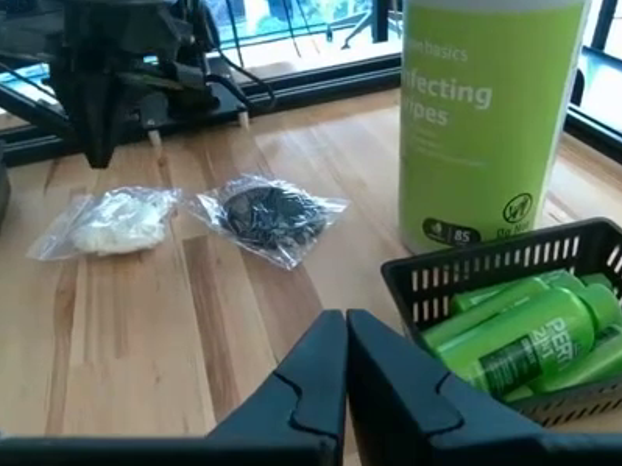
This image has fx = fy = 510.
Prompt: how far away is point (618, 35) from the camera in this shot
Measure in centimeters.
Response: Roughly 313.7 centimeters.

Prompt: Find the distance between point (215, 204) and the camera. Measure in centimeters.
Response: Roughly 45.4 centimeters.

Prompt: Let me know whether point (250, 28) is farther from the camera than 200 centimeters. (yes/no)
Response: Yes.

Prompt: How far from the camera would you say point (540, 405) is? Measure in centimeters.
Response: Roughly 23.4 centimeters.

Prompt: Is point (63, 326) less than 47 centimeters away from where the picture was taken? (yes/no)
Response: Yes.

